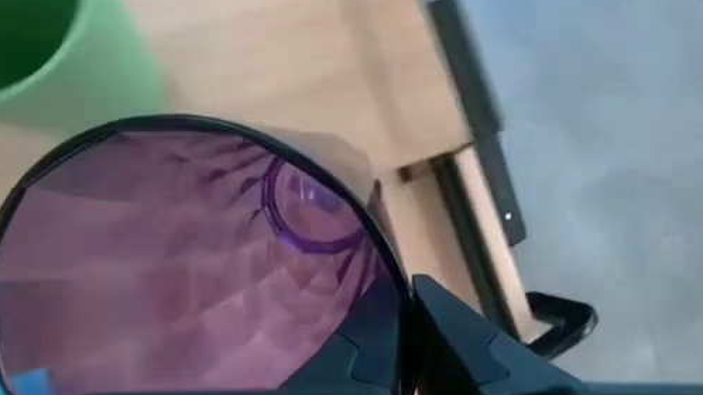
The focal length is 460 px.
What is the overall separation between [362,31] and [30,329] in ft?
0.777

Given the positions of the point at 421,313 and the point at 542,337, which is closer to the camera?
the point at 421,313

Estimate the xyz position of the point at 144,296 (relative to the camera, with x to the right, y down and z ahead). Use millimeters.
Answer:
(-62, 30, 137)

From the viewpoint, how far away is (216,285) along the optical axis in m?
0.148

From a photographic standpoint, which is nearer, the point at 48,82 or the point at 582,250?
the point at 48,82

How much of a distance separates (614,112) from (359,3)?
4.355 ft

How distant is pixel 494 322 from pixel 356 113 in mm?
249

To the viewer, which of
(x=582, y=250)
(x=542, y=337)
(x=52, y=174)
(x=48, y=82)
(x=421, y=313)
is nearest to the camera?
(x=421, y=313)

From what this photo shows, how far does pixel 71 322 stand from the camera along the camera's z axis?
0.404ft

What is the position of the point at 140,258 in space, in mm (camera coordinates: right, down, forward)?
(-63, 19, 137)

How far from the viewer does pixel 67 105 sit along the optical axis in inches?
6.78

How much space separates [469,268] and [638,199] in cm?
116.9

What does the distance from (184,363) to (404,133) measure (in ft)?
0.627

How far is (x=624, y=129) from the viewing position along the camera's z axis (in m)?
1.346

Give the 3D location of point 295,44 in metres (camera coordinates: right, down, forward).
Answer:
(-0.034, -0.094, 0.286)

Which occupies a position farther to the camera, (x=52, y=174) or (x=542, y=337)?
(x=542, y=337)

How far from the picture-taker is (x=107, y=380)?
4.84 inches

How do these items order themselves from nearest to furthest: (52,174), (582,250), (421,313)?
1. (421,313)
2. (52,174)
3. (582,250)

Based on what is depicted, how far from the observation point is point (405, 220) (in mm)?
426

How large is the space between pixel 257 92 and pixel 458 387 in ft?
0.800

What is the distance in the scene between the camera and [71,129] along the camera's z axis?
20.0 cm

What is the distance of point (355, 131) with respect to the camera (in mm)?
280

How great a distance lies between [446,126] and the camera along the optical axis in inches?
11.17
